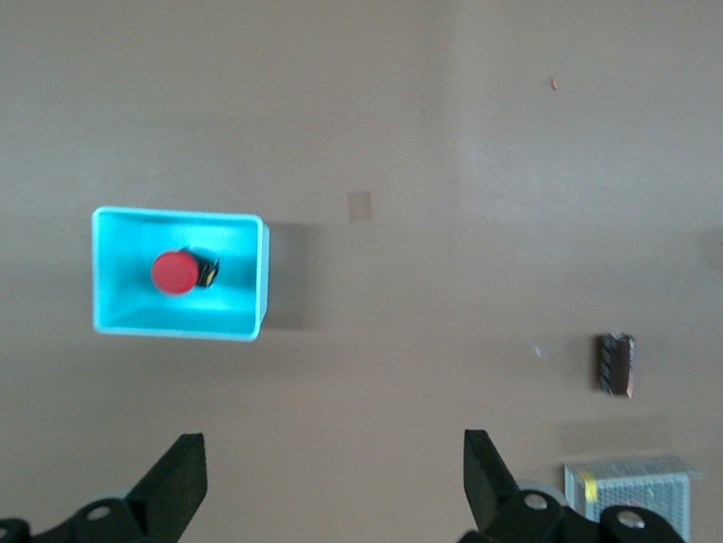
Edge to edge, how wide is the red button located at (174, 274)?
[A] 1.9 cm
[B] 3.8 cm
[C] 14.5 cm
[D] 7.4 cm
B

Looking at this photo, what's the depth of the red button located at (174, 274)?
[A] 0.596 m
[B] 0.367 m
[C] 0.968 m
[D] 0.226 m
B

